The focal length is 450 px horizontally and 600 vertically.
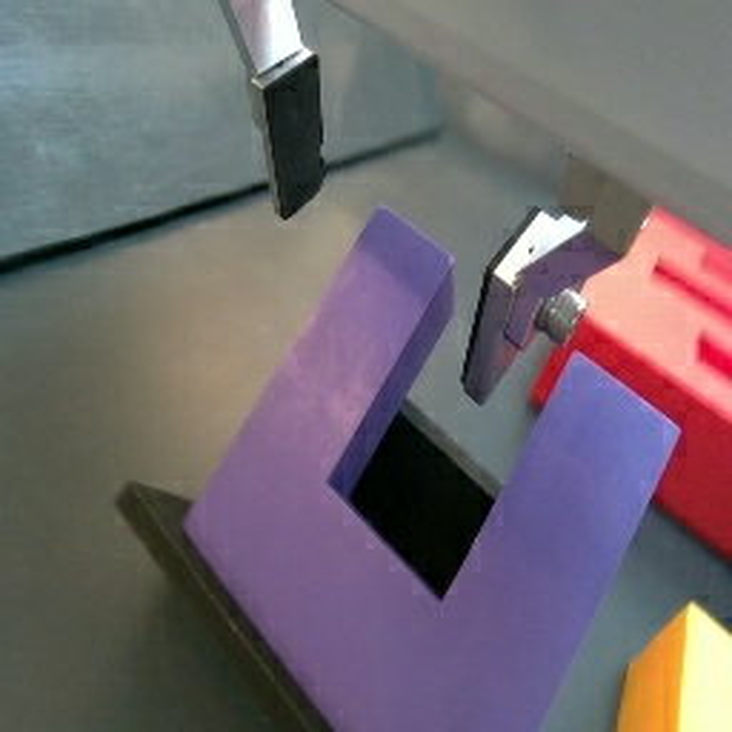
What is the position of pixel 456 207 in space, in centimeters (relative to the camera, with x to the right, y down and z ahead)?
(9.4, -11.4, 42.6)

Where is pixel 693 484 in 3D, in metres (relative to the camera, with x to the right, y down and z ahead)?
(0.172, 0.046, 0.226)

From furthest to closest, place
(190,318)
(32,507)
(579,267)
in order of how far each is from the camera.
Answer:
(190,318), (32,507), (579,267)

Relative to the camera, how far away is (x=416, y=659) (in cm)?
11.2

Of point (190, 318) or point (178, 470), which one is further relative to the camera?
point (190, 318)

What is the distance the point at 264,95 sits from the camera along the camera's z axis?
0.13 meters

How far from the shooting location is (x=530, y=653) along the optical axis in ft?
0.35

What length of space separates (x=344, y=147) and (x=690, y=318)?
289 mm

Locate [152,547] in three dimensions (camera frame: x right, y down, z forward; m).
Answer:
(-0.057, 0.038, 0.122)

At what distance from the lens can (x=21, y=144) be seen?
228 mm

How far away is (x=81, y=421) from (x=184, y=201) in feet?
0.47

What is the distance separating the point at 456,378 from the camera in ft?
0.87

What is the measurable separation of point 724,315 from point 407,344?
0.968 feet

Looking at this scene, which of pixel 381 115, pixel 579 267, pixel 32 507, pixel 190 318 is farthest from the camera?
pixel 381 115

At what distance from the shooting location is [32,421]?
178 millimetres

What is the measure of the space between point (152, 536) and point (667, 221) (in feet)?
1.44

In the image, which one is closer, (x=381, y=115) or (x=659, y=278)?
(x=659, y=278)

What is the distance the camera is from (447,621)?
4.44 inches

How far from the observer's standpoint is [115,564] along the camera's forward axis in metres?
0.15

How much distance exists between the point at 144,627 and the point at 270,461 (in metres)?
0.06

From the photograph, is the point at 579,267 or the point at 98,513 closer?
the point at 579,267

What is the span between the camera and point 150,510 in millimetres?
126

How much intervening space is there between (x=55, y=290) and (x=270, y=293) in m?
0.11
